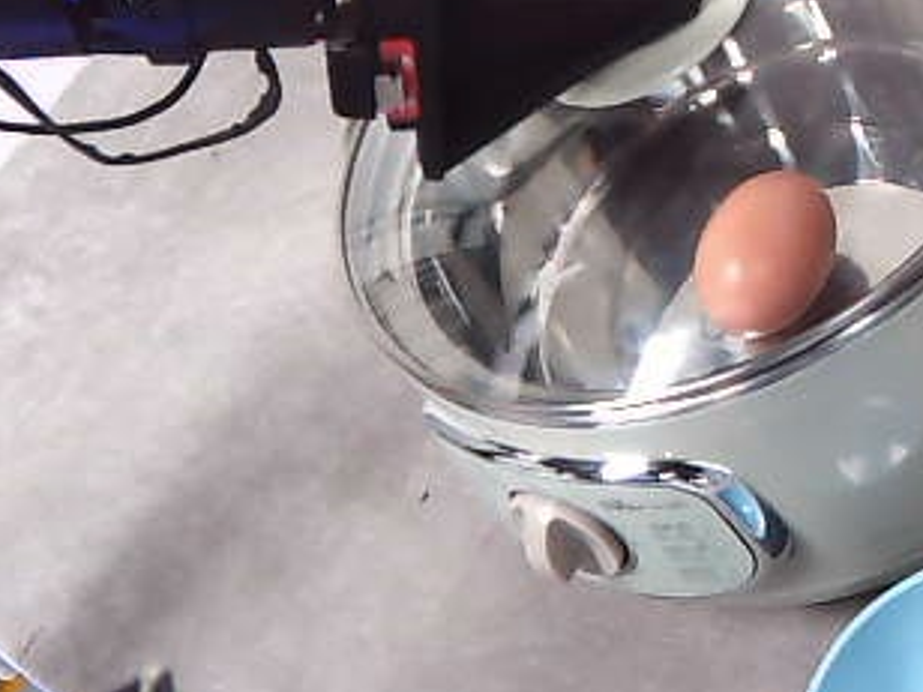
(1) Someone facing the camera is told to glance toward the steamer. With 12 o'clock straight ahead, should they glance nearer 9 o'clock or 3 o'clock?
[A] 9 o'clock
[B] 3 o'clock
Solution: [A] 9 o'clock
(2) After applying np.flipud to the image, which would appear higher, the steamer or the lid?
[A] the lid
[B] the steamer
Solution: [B] the steamer
